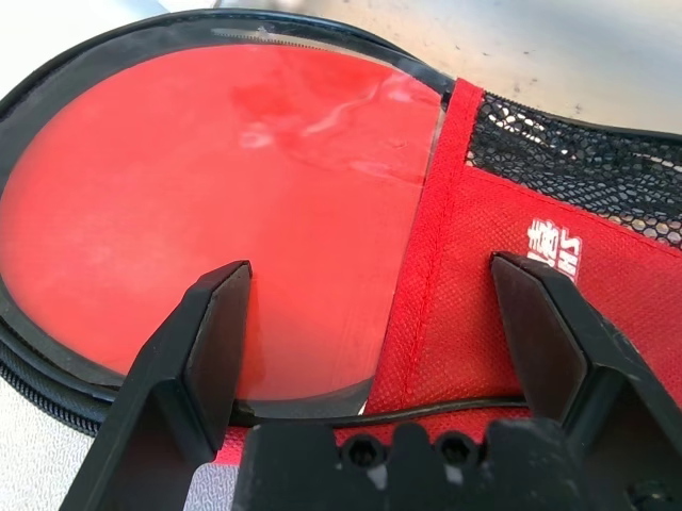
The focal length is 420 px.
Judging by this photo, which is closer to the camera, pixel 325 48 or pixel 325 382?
pixel 325 382

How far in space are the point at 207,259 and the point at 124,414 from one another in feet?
0.241

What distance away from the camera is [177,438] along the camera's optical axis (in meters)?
0.079

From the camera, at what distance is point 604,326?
8.3 centimetres

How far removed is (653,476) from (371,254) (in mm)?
88

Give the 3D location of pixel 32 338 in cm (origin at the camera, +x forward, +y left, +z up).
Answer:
(12.1, 8.9, -2.3)

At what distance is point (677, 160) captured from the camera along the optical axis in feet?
0.485

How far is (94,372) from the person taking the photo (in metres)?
0.116

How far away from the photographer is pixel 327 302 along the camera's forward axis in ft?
0.419

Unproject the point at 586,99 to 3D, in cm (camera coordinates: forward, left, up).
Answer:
(19.3, -11.4, 7.3)

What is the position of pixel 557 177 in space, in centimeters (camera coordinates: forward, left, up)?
(14.6, -7.6, 2.8)

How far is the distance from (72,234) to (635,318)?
17.8cm

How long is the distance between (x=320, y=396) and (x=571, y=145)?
12.7 cm

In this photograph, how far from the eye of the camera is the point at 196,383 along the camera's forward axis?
80 millimetres

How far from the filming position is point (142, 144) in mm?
160

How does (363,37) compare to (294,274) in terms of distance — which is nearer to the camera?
(294,274)

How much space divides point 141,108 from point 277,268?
0.314 ft

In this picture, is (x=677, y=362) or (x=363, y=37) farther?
(x=363, y=37)

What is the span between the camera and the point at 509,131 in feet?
0.512

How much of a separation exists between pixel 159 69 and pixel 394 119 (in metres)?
0.105

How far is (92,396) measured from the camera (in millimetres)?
110
